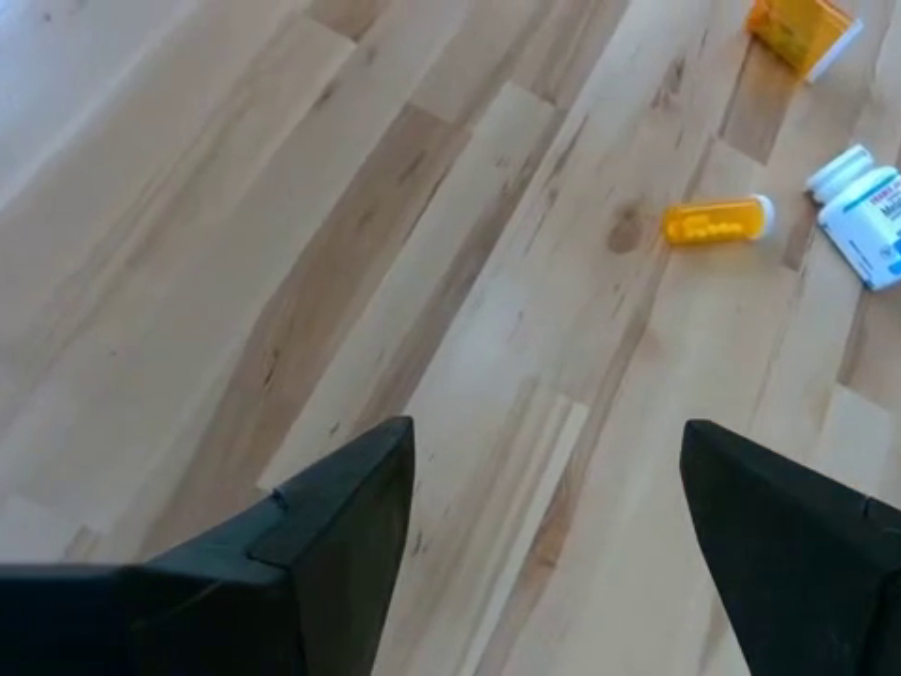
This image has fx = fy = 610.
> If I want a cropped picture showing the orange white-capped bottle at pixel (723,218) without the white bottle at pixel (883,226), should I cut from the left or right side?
right
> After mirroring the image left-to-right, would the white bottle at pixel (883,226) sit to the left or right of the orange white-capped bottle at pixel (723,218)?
left
